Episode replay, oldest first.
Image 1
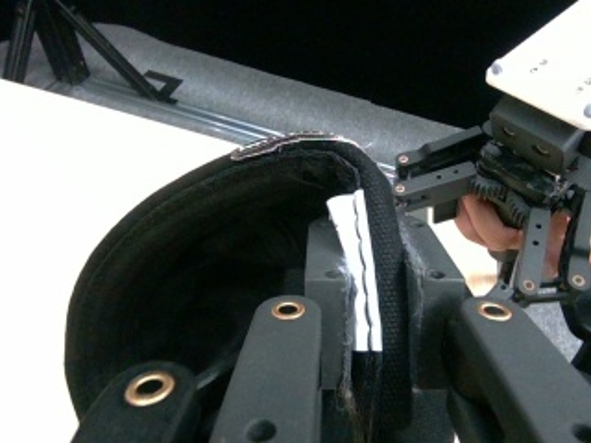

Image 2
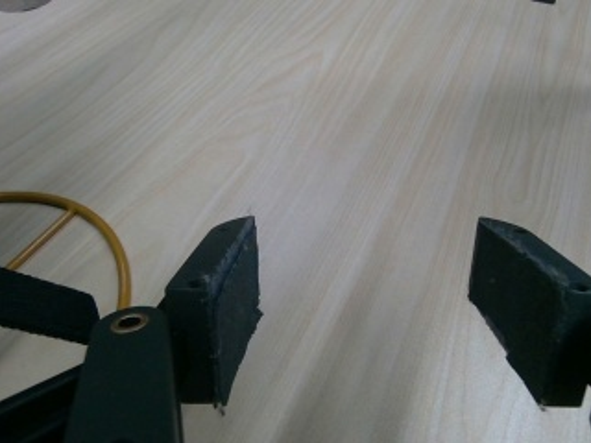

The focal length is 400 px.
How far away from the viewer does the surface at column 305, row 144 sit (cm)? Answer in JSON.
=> {"value_cm": 25.5}
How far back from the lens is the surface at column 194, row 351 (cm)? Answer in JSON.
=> {"value_cm": 7.6}
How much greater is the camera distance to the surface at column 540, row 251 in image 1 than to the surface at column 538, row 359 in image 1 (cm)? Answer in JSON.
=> {"value_cm": 13.6}
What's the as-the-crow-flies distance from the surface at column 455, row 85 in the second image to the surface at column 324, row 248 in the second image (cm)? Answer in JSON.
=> {"value_cm": 17.5}
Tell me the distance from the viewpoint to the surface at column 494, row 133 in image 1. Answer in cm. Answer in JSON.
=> {"value_cm": 21.6}
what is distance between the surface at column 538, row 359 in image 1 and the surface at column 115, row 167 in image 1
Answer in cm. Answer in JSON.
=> {"value_cm": 41.3}
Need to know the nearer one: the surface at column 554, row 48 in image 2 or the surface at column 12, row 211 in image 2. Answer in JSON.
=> {"value": "surface at column 12, row 211 in image 2"}
